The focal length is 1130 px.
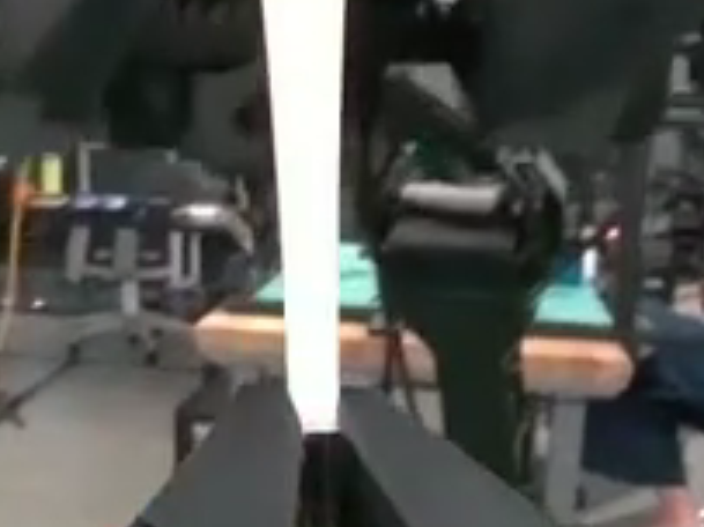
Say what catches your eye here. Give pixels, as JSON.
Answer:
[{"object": "thin strip", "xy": [293, 22]}]

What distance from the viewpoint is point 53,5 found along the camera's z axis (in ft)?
0.479

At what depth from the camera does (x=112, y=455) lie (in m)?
3.642

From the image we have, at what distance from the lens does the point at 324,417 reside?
9.7cm

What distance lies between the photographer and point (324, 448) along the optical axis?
9.4cm

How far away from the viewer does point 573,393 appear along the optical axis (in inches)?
76.32

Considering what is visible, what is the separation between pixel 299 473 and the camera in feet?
0.285

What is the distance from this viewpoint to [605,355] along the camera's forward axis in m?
1.961

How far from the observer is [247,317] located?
207.9cm
